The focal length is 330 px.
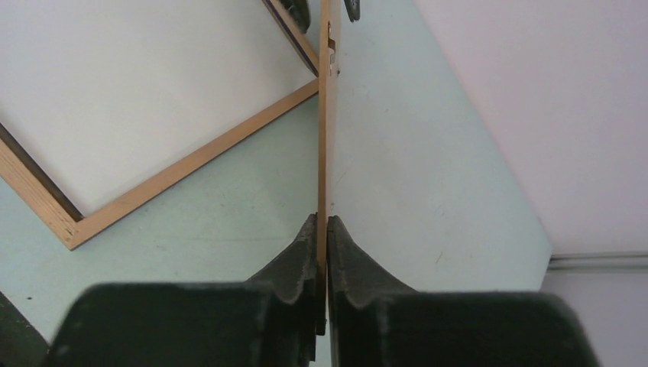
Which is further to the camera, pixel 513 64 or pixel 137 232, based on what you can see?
pixel 513 64

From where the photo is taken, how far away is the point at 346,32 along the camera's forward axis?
503 mm

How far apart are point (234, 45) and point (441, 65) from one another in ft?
1.363

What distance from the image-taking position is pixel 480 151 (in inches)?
25.13

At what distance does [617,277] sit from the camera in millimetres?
629

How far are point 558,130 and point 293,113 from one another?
1.643ft

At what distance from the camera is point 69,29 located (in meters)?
0.295

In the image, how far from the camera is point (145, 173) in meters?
0.304

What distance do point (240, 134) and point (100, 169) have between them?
13.2cm

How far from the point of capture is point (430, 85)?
0.596m

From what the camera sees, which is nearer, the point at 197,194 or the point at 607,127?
the point at 197,194

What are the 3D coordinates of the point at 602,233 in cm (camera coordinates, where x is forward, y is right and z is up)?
(64.7, 54.8, -9.9)

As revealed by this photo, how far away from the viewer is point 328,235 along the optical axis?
115 mm

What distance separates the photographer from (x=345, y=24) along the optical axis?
50.8 cm

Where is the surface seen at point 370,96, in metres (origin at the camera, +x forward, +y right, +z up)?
(0.500, 0.067, 0.132)

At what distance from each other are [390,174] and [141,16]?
1.170 feet

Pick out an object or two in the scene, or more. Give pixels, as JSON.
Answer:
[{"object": "board", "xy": [328, 138]}]

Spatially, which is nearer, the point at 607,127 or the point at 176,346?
the point at 176,346
